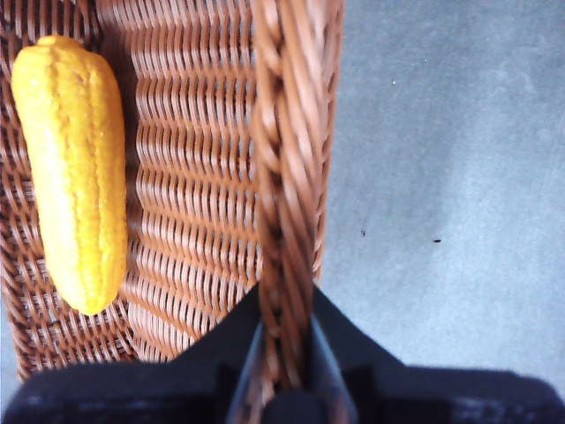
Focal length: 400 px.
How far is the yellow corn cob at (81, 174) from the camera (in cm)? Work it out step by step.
True size ≈ 13.4 cm
Edge pixels: (54, 35), (107, 304)
Size in pixels = √((107 − 54)² + (304 − 35)²) = 274 px
Distance from the camera = focal length × true size ÷ size in pixels = 400 × 13.4 ÷ 274 = 19.6 cm
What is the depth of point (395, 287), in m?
0.300
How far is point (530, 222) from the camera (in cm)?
28.5
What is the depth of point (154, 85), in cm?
19.4
